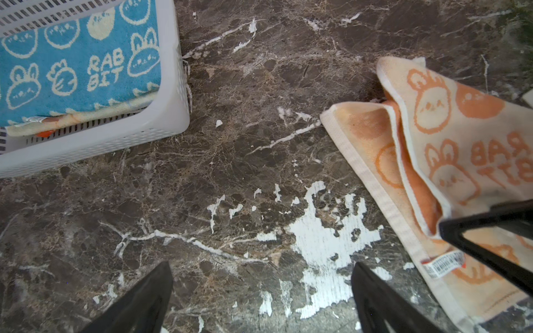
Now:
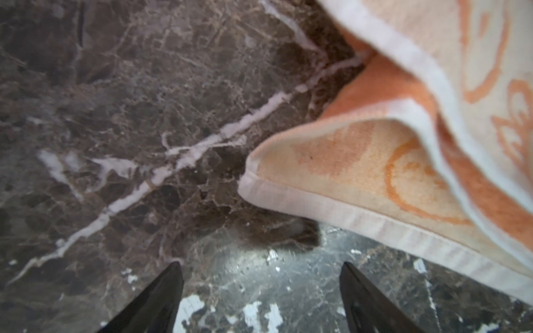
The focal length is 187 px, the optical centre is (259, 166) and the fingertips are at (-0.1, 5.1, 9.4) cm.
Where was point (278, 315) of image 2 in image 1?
[364, 206]
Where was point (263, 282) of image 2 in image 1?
[358, 183]
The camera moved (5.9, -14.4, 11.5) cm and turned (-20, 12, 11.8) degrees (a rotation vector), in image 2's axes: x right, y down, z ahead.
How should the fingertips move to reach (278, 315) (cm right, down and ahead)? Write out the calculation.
Match in image 1: (364, 206)
Lens distortion: small
With the camera's turn undone = (364, 206) rotated by (20, -12, -11.8) degrees = (317, 123)
Shift in y = 123 - 315 = -192 px
Pixels from centre = 123 - 166 = -43 px
Depth = (focal length * move down - pixels from centre * move ahead) / shift = (187 * (-14.4) - (-43) * 11.5) / (-192) = (-2692.8 - (-494.5)) / (-192) = -2198.3 / (-192) = 11.4 cm
Right of the camera ~ 1.2 cm
Down from the camera ~ 8.5 cm
Offset = (right, down, depth) - fingertips = (1.2, 8.5, 11.4) - (-0.1, 5.1, 9.4) = (1.3, 3.4, 2.0) cm
Would the fingertips close on that exact spot? no
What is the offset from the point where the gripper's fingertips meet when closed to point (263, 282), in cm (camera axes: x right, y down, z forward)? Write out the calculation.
Match in image 1: (358, 183)
Lens distortion: small
With the camera's turn undone = (358, 183) rotated by (20, -12, -11.8) degrees = (310, 102)
Shift in y = 102 - 282 = -180 px
Pixels from centre = 102 - 166 = -64 px
Depth = (focal length * move down - pixels from centre * move ahead) / shift = (187 * (-14.4) - (-64) * 11.5) / (-180) = (-2692.8 - (-736)) / (-180) = -1956.8 / (-180) = 10.9 cm
Right of the camera ~ 0.2 cm
Down from the camera ~ 6.4 cm
Offset = (right, down, depth) - fingertips = (0.2, 6.4, 10.9) - (-0.1, 5.1, 9.4) = (0.3, 1.3, 1.5) cm
Would the fingertips close on that exact spot? maybe
